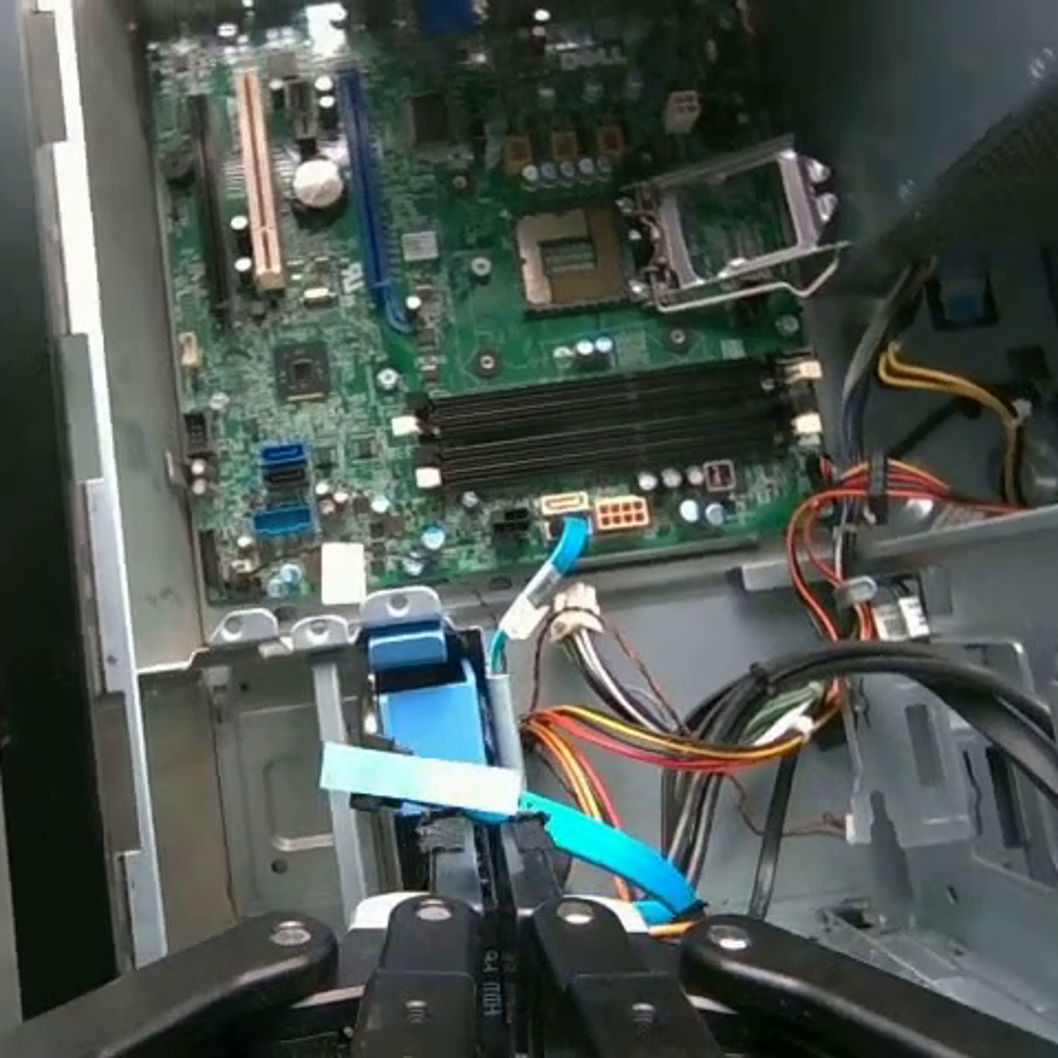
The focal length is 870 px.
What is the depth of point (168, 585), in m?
0.292
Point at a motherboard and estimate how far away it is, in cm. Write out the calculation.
Position in the image: (497, 254)
Opposite edges: (175, 315), (834, 263)
Span in the image = sqrt((834 - 175)^2 + (315 - 263)^2) = 661 px
Real span: about 25.1 cm
Depth = focal length * real span / span in the image = 870 * 25.1 / 661 = 33.0 cm
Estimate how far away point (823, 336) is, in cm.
35.0
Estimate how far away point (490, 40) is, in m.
0.354
